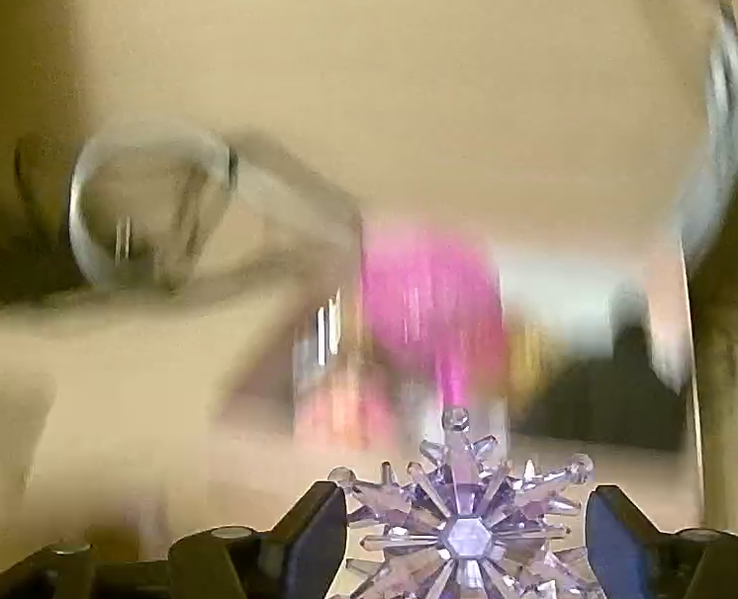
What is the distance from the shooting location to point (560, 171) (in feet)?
1.46

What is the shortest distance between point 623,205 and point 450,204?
0.11 m

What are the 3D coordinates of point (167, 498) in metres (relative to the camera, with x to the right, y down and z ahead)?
(-0.100, 0.096, 0.342)

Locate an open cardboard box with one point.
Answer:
[670, 293]

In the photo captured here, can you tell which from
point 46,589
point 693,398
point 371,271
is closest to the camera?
point 46,589

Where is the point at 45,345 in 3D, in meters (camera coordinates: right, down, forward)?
(-0.221, 0.029, 0.466)

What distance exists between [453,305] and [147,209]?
0.993ft

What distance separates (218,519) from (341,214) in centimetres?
23.2

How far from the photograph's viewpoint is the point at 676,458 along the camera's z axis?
0.823 feet

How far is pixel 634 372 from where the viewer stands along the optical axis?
0.29m

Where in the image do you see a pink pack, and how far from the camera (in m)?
(434,293), 0.348 m

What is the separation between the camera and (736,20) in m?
0.36

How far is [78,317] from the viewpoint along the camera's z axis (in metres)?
0.50

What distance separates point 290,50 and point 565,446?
31.3 cm

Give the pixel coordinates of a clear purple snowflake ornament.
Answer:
(464, 535)

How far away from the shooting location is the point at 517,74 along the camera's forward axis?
42.4 cm

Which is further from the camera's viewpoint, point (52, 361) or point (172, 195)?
point (172, 195)

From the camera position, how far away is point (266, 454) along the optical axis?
0.30m

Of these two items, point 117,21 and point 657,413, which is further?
point 117,21

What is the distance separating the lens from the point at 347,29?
442 mm
